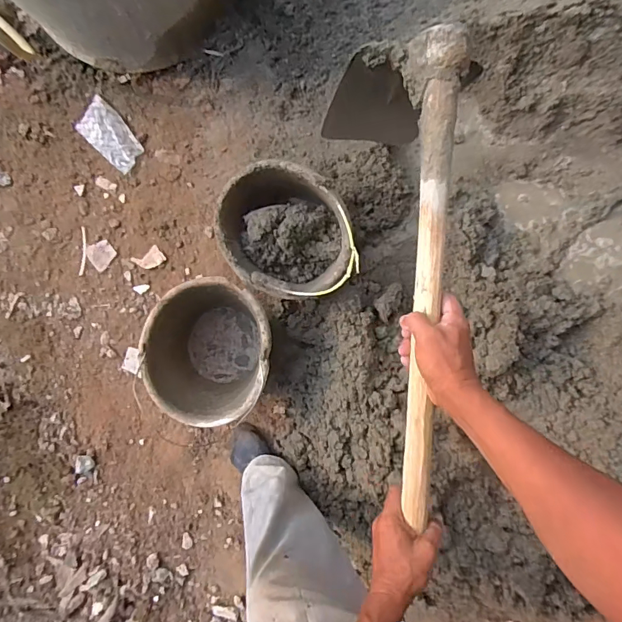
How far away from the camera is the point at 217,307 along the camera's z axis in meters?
1.050

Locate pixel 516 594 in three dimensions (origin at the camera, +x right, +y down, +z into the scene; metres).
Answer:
(0.406, 0.561, 0.859)

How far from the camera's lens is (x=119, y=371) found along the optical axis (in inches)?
43.31

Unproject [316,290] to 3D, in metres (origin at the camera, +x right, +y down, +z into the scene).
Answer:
(0.012, -0.042, 0.870)

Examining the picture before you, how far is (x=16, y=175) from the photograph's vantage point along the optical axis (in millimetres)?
1169

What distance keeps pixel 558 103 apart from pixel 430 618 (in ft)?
3.934

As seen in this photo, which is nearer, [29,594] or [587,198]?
[587,198]

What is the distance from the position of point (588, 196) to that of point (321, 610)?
0.959m

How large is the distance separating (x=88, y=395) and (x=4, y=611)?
23.58 inches

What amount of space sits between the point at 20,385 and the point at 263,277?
765mm

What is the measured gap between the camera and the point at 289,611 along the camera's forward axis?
547mm

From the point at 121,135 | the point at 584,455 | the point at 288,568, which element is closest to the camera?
the point at 288,568

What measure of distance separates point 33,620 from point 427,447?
4.057 ft

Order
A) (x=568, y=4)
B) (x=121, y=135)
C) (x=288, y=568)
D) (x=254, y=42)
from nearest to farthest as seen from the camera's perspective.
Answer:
(x=288, y=568), (x=568, y=4), (x=254, y=42), (x=121, y=135)

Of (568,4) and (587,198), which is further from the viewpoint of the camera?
(587,198)

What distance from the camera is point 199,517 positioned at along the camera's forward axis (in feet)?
3.587

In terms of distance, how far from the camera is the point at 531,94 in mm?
901

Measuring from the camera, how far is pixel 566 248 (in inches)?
37.94

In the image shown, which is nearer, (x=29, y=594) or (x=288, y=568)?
(x=288, y=568)

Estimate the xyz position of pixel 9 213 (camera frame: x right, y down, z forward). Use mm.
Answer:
(-797, -257, 1173)

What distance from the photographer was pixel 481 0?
0.896 metres

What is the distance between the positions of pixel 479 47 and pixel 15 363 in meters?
1.341

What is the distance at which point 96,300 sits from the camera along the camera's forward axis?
1.120 meters
